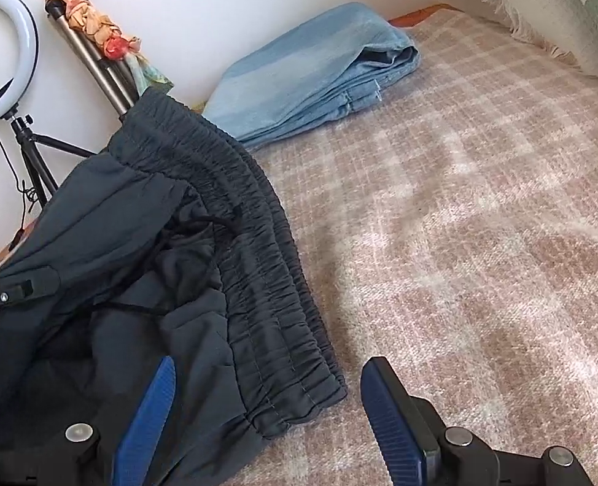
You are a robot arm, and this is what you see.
- I'm checking: the colourful scarf at (93, 18) further than 0.2 m from the camera?
[a] No
[b] Yes
- [b]
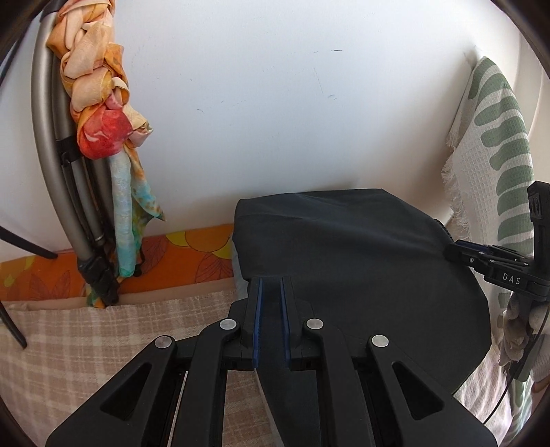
- I'm checking: the spot at pixel (408, 286) further than 0.32 m from the camera?
[a] Yes
[b] No
- [b]
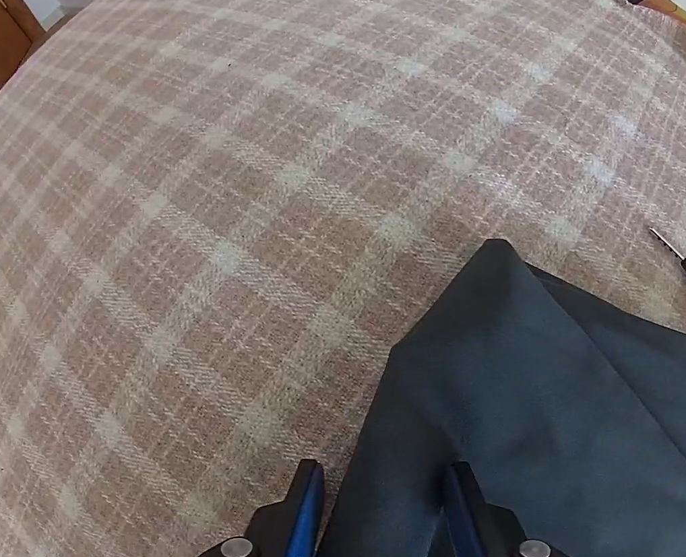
- I'm checking: the spot at pixel (451, 70) further than 0.09 m from the camera?
[a] Yes
[b] No
- [a]
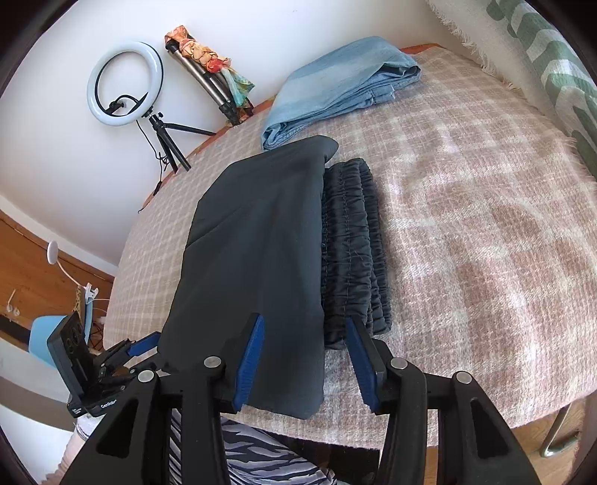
- I'm checking: the folded pale-blue garment at (336, 86) further than 0.4 m from the camera?
[a] No
[b] Yes
- [a]
